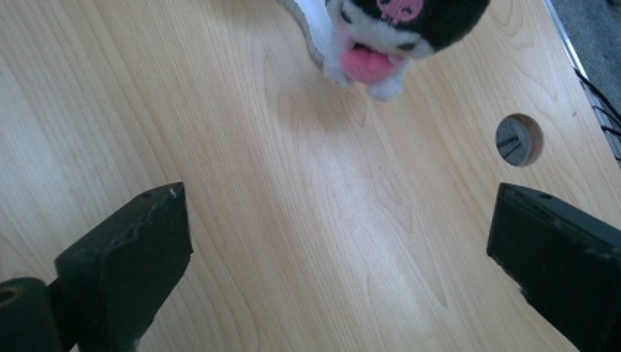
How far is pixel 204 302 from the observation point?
0.246m

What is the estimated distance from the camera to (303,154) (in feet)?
0.857

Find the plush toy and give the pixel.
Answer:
(396, 28)

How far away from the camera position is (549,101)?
0.297m

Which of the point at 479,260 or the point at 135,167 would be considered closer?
the point at 135,167

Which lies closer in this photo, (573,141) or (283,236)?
(283,236)

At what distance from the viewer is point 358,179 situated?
0.874 feet

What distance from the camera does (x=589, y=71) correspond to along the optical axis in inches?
40.89

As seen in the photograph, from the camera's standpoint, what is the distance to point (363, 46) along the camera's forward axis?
0.551 feet

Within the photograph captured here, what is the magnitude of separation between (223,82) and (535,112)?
28.3cm

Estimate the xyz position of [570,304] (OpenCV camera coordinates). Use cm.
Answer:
(5.6, 2.7, 6.7)

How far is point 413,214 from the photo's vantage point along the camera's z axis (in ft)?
0.892

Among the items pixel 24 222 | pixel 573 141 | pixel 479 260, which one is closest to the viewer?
pixel 24 222

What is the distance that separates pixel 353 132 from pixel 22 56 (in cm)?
25.8

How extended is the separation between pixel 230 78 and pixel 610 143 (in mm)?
361

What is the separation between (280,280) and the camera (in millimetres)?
254

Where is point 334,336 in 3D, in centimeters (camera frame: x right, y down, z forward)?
(2.1, 13.0, 25.8)

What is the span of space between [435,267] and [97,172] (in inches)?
11.16
